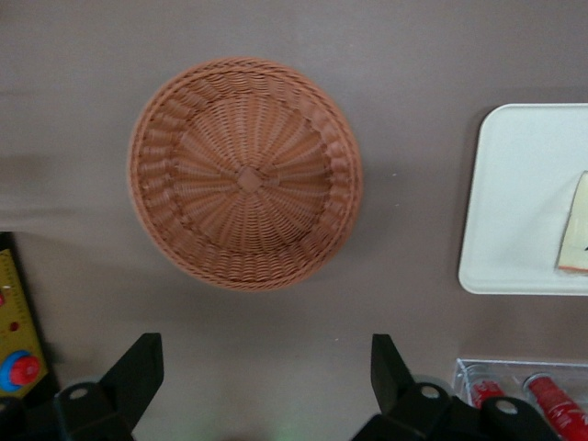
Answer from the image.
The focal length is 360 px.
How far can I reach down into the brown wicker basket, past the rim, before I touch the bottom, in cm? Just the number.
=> 4.4
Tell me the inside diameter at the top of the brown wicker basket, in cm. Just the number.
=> 27.3
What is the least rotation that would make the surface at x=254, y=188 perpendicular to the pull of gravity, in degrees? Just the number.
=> 1
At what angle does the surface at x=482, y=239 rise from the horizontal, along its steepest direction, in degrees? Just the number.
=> 0
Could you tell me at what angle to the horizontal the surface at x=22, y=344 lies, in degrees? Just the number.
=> 88
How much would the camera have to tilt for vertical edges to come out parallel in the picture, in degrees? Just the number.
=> 72
